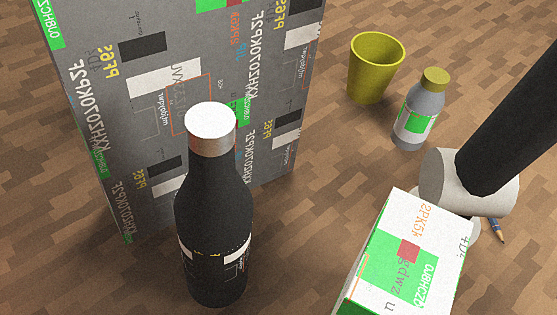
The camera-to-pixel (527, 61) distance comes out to 71.6 cm.
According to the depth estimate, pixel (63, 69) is 27.5 cm from the camera.
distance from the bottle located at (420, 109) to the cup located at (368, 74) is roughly 8.8 cm
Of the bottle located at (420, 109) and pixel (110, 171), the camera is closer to pixel (110, 171).
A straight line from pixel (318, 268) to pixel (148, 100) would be 24.6 cm long.
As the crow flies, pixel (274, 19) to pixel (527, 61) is 55.7 cm.
